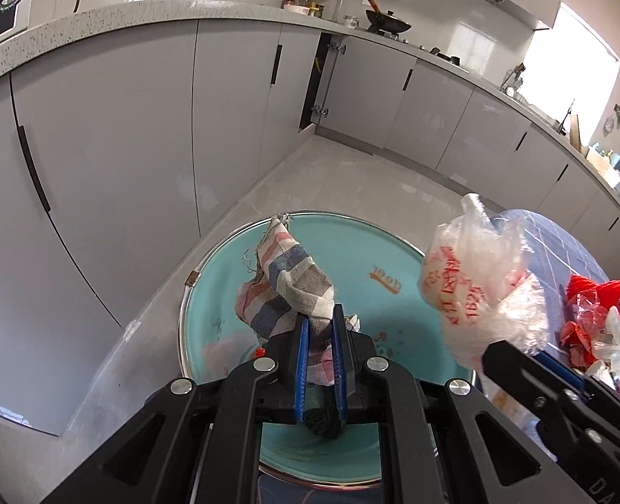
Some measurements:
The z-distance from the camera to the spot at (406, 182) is 1559 mm.
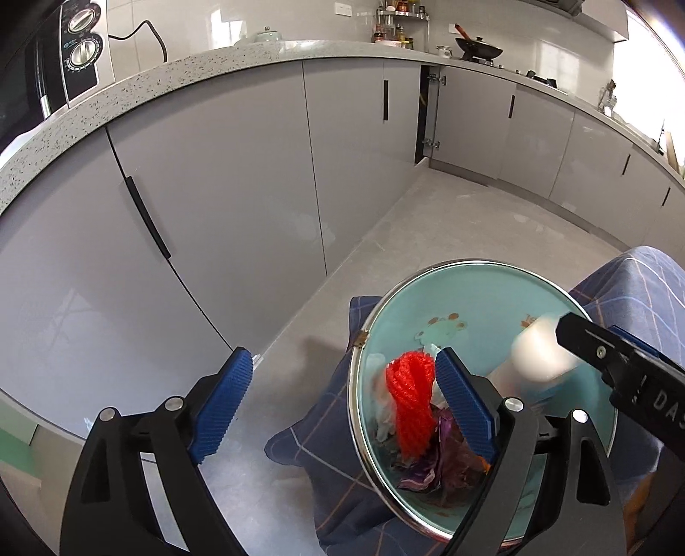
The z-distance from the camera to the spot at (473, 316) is 248 mm.
